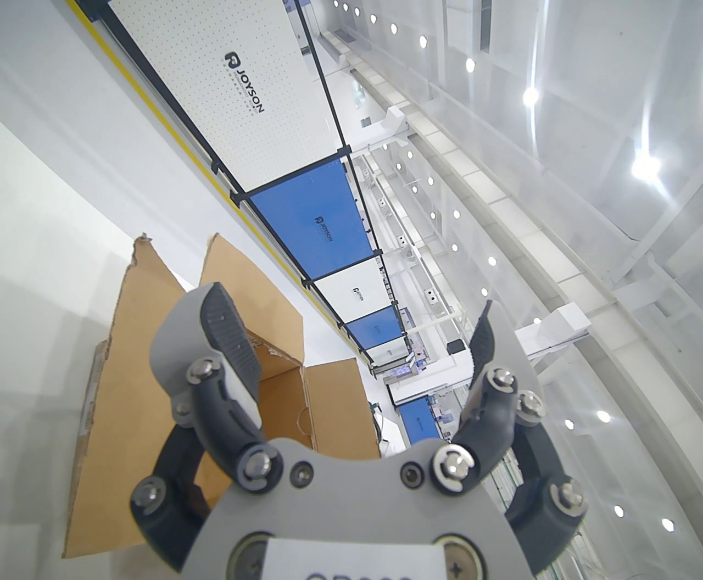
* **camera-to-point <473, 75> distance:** 490 centimetres
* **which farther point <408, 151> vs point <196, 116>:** point <408, 151>
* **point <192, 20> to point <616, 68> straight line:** 448 centimetres
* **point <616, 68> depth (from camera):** 274 centimetres
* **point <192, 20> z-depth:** 146 centimetres
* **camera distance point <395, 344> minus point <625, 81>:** 306 centimetres
